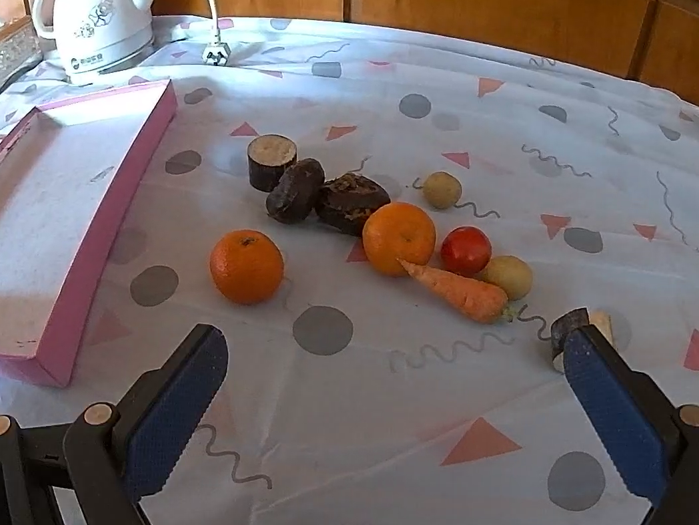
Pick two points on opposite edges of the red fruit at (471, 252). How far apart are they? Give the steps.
Physical span ≈ 3.0 cm
Opposite edges: (442, 241), (490, 260)
Span in the image = √((490 - 442)² + (260 - 241)²) = 52 px
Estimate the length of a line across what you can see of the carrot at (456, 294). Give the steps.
Physical span ≈ 4.8 cm
Opposite edges: (418, 283), (505, 309)
Span in the image = √((505 - 418)² + (309 - 283)²) = 91 px
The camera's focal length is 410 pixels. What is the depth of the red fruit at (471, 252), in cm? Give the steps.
Depth = focal length · physical span / span in the image = 410 · 3.0 / 52 = 23.7 cm
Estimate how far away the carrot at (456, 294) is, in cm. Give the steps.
Depth = focal length · physical span / span in the image = 410 · 4.8 / 91 = 21.6 cm
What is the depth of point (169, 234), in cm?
23.4
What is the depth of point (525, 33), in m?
0.47
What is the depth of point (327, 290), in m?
0.22
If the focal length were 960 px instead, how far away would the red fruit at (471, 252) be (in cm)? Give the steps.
Depth = focal length · physical span / span in the image = 960 · 3.0 / 52 = 55.4 cm
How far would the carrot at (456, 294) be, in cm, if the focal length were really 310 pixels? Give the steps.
Depth = focal length · physical span / span in the image = 310 · 4.8 / 91 = 16.4 cm
